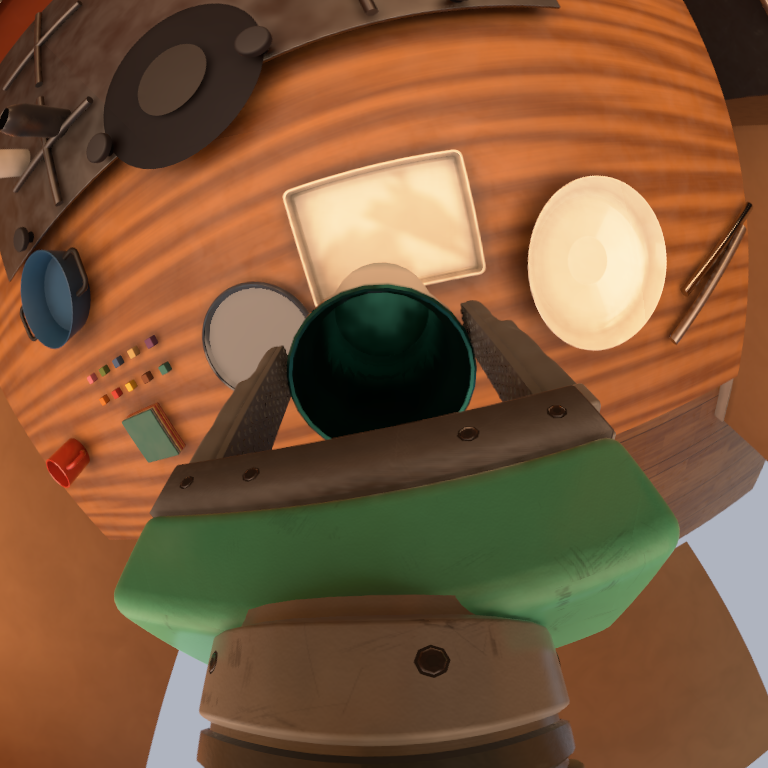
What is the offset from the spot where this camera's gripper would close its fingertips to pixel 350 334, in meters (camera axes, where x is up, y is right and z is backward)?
(0.022, -0.025, -0.119)

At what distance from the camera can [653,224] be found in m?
0.33

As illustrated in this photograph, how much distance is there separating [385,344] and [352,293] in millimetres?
157

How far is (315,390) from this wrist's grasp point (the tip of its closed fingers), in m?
0.05

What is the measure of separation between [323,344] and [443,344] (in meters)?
0.08

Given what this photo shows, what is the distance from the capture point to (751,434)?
4.104 feet

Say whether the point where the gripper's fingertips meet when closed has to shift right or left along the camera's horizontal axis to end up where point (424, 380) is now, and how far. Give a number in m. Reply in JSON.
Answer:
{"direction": "right", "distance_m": 0.034}

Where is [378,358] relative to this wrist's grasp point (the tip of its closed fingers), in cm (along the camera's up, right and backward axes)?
(0.1, 0.0, -12.4)

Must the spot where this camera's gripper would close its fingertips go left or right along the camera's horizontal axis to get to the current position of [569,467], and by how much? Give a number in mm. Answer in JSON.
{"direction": "right", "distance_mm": 38}

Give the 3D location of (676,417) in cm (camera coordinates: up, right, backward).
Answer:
(-22.2, 193.9, -163.1)

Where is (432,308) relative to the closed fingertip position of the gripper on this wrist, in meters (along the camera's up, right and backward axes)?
(0.017, 0.031, 0.012)

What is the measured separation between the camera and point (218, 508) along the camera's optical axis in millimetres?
65

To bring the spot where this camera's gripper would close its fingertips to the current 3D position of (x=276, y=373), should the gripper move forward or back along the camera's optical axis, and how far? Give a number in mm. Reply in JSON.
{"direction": "back", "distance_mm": 20}

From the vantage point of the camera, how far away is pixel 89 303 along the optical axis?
415 mm

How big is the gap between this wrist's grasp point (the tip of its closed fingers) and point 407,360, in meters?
0.11

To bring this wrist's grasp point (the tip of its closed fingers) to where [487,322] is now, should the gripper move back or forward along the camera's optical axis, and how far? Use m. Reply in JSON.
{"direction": "back", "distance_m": 0.043}

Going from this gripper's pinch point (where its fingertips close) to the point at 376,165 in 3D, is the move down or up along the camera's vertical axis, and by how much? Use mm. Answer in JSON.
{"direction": "up", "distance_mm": 229}

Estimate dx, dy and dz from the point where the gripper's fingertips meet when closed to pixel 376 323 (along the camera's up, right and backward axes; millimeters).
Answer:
(31, -2, -115)

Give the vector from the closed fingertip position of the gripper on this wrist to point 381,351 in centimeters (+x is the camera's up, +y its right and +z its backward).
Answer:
(0.7, 0.3, -12.7)

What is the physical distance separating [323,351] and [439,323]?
84 millimetres
